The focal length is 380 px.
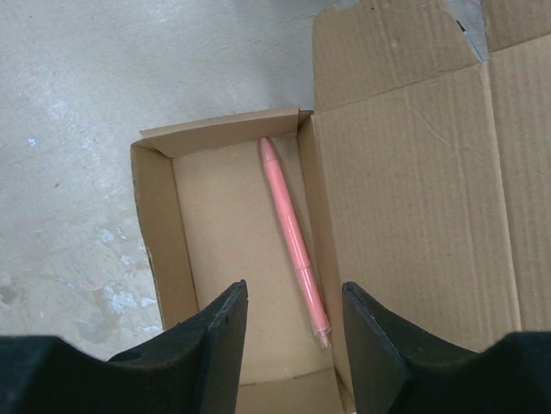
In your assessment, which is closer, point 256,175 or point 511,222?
point 511,222

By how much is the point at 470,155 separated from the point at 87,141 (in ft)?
0.79

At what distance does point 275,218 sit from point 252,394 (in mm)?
120

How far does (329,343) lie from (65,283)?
0.19 meters

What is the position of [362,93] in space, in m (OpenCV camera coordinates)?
(0.044, -0.057, 0.186)

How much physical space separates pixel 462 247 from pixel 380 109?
2.99 inches

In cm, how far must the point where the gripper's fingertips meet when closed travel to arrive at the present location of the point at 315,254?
11.4

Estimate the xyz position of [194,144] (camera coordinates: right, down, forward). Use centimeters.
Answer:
(-5.1, -3.9, 23.9)

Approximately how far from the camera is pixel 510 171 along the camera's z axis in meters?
0.15

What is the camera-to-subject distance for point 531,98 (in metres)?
0.14

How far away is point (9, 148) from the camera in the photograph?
268 millimetres

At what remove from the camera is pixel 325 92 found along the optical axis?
19.9cm

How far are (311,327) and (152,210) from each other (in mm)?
134

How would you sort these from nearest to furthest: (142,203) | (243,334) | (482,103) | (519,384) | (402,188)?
(519,384)
(243,334)
(482,103)
(402,188)
(142,203)

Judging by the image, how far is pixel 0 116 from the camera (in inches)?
10.51

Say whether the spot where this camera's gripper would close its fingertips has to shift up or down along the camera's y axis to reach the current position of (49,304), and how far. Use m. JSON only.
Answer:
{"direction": "down", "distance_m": 0.041}

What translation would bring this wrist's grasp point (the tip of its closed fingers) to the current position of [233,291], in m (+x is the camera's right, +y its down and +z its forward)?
(-0.022, 0.000, -0.021)

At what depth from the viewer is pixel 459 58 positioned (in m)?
0.15

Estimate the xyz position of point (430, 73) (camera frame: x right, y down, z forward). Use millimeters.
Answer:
(70, -60, 164)

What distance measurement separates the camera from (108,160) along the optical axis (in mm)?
265

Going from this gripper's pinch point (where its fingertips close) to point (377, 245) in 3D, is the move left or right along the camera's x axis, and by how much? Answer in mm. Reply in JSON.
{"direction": "right", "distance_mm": 45}

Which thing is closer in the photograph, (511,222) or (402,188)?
(511,222)

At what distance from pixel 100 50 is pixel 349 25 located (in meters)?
0.18

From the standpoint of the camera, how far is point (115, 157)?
26.5 cm

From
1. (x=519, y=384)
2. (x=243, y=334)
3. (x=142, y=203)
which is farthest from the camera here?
(x=142, y=203)

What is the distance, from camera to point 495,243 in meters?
0.15

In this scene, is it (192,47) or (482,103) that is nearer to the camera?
(482,103)
